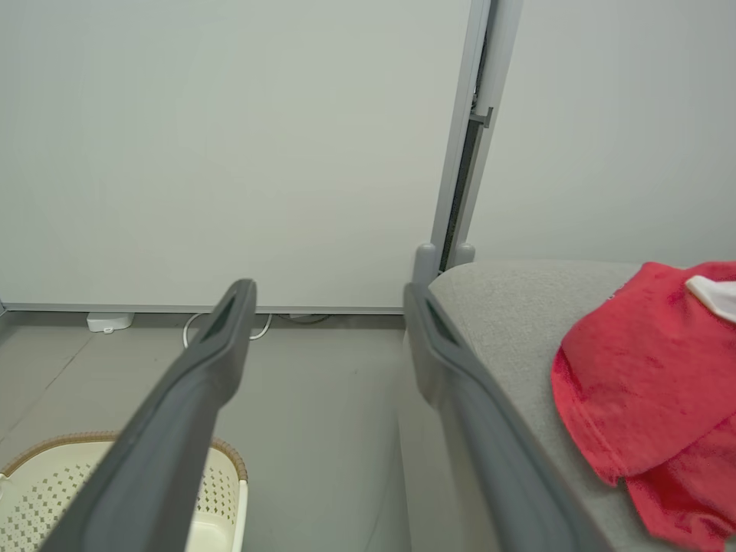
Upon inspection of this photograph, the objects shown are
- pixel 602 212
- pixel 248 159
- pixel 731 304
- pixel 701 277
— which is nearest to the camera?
pixel 731 304

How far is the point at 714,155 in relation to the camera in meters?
0.705

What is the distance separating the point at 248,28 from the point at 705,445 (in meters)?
0.676

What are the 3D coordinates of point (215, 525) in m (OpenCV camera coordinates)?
(-0.204, 0.334, 0.474)

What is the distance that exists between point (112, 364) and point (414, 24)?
2.757 feet

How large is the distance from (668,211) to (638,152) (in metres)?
0.160

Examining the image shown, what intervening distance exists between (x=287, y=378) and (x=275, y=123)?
482 mm

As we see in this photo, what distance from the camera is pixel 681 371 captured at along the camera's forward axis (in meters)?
0.228

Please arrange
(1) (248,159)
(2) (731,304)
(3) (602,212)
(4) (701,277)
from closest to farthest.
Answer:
(2) (731,304)
(4) (701,277)
(1) (248,159)
(3) (602,212)

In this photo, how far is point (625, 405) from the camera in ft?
0.773

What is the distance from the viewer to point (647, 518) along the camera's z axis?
20.6 cm

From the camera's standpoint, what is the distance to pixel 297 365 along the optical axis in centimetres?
77.3

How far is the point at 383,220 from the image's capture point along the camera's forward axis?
28.70 inches

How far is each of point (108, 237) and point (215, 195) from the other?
0.240 m

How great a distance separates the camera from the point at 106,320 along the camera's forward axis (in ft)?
2.605

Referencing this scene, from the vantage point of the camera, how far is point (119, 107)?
570 mm

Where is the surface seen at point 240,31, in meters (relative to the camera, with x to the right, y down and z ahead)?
(-0.193, -0.372, 0.539)

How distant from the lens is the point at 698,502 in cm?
20.3

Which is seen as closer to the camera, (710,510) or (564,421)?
(710,510)

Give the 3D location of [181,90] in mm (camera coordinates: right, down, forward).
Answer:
(-303, -301, 571)

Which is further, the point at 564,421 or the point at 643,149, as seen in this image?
the point at 643,149

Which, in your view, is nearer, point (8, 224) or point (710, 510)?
point (710, 510)

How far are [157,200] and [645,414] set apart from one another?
0.737 metres
